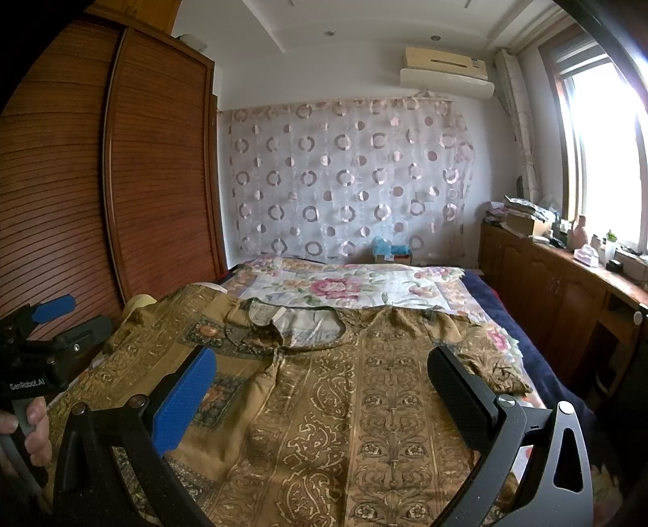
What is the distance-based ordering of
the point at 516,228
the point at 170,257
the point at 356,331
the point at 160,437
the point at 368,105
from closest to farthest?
the point at 160,437
the point at 356,331
the point at 170,257
the point at 516,228
the point at 368,105

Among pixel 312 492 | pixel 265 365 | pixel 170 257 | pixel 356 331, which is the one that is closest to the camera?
pixel 312 492

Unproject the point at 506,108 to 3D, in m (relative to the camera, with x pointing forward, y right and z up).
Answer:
(1.415, 1.657, 1.543)

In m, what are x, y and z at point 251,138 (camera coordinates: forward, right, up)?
(2.016, -0.648, 1.304)

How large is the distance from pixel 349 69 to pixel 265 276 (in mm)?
1956

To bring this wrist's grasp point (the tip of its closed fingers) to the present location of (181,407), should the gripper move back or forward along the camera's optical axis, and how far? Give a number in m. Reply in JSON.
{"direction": "back", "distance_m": 0.057}

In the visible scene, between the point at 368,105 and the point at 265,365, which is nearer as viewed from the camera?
the point at 265,365

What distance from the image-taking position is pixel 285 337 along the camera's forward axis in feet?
1.223

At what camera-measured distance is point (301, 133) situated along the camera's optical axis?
1939 millimetres

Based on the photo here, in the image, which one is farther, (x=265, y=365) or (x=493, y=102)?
(x=493, y=102)

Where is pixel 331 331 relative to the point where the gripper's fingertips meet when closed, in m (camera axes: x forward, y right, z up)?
(0.259, 0.014, -0.043)

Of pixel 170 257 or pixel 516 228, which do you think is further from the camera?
pixel 516 228

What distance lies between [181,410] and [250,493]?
0.467ft

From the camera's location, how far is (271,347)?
342mm

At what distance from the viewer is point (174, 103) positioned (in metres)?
0.838

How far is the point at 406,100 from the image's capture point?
1.693 m

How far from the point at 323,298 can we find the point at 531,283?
1.379 m

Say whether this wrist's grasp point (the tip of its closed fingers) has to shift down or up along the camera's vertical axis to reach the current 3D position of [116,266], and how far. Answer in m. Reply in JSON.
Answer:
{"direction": "up", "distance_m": 0.086}

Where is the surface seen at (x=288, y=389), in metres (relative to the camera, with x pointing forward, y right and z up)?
(0.268, -0.038, -0.124)

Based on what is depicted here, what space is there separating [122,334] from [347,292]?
953 mm

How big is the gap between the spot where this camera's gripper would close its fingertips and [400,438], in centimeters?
14.6

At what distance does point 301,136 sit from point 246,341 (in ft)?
6.816

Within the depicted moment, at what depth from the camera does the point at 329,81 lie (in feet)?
5.705

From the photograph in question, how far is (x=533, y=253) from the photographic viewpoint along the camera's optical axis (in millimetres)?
1215

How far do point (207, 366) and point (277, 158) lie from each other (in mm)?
2265

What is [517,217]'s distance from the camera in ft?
4.602

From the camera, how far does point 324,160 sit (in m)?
1.996
